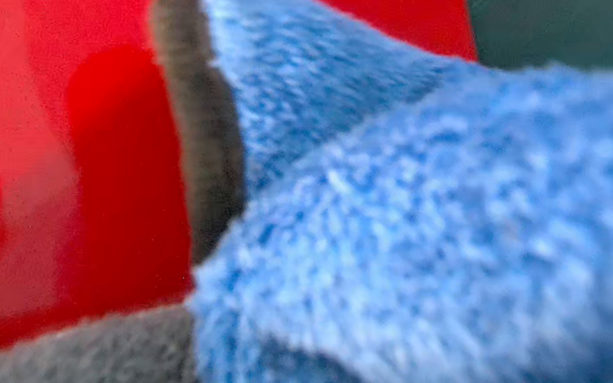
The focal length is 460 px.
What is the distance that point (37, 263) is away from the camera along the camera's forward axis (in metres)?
0.081

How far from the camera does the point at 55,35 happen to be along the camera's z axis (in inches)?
3.16

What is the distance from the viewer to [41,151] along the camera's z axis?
0.262ft

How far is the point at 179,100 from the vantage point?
7.3 cm

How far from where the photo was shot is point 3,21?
3.04 inches

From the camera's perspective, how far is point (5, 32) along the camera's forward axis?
0.253 ft

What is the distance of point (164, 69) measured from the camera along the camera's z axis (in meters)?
0.073

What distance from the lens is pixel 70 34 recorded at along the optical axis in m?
0.081

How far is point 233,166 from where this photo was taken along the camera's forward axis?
0.070 metres
